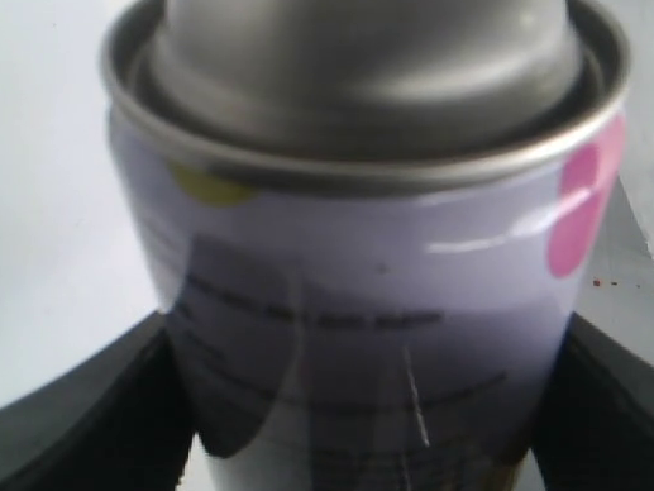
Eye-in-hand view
**Question:** Estimate the camera's range to pixel x=629, y=149.
**Answer:** 681 millimetres

**Question:** What distance separates pixel x=115, y=453 from the camera?
**Answer:** 90 millimetres

**Question:** Depth estimate for pixel x=90, y=137, please.
**Answer:** 225 millimetres

**Question:** Estimate, in the real 3D scene, the distance from pixel x=8, y=214 to pixel x=115, y=453.
**Answer:** 139 millimetres

**Question:** Which is at less depth: pixel x=558, y=405 or pixel x=8, y=214?
**Answer:** pixel x=558, y=405

